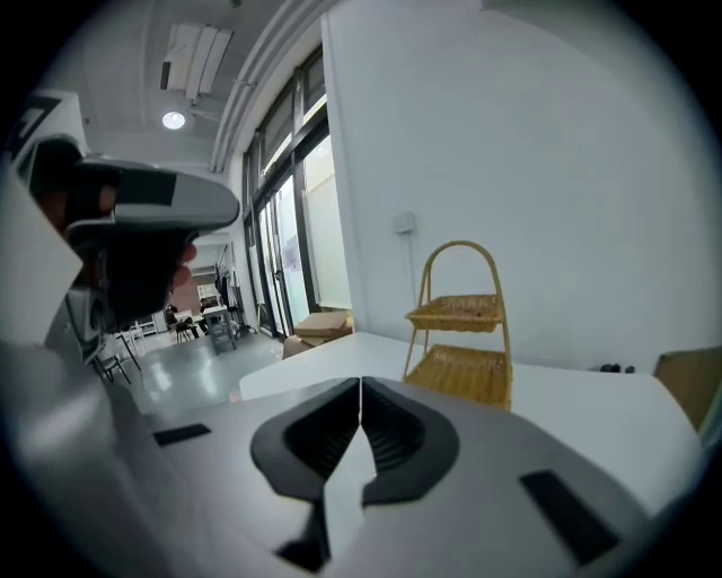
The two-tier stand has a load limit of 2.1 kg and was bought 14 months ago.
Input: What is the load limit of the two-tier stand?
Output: The load limit of the two-tier stand is 2.1 kg.
Input: Is distance camera to the point at (366, 245) smaller than 70 inches? Reply YES or NO.
Output: YES
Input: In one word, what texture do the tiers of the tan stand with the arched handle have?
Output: Woven
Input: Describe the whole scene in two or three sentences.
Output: A wide, round-edged view looks past a gripper with black jaws toward a white table holding a two-tier wicker basket stand with an arched handle. A plain white wall rises behind it, and a dark-framed window stands to the left. Farther back on the left is a room with a shiny floor, some furniture and a lit ceiling lamp.
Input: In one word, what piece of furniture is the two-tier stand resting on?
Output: Table
Input: Say the depth of the basket at (456, 373). Give it in inches. A rough figure will do.
Output: Around 15 inches
